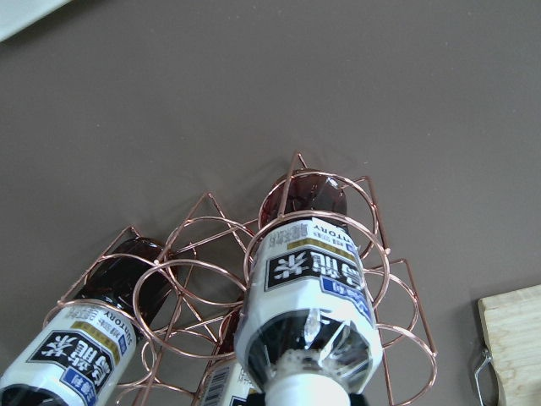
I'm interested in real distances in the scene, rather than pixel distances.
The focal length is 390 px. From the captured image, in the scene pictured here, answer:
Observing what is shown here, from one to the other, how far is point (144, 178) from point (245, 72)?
130 mm

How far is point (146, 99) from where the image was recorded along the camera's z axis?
12.44 inches

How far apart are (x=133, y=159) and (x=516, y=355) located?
412mm

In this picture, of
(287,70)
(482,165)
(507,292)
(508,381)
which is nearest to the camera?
(287,70)

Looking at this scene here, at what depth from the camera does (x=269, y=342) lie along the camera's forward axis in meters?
0.161

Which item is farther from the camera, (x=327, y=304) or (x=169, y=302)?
(x=169, y=302)

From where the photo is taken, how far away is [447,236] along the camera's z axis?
1.154ft

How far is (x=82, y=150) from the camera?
0.339 m

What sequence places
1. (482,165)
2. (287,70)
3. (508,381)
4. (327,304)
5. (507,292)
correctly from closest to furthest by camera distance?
(327,304) < (287,70) < (482,165) < (507,292) < (508,381)

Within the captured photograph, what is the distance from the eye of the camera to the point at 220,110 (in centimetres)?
31.6

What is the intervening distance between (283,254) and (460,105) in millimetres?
201

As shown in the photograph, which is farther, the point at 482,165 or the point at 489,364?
the point at 489,364

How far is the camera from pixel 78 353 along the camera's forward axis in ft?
0.787

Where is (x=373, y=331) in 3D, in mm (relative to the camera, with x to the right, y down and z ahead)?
(42, 53, 160)

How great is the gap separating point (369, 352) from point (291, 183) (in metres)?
0.149

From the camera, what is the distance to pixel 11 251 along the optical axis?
39.2 cm

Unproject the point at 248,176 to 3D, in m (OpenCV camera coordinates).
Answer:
(-0.020, -0.022, 0.339)

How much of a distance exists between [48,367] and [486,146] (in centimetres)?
34.5

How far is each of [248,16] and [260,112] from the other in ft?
0.232

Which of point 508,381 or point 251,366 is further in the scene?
point 508,381

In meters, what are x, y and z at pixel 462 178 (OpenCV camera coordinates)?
(0.160, -0.020, 0.327)

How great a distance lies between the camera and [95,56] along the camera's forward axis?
0.999 feet

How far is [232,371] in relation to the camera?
0.901ft
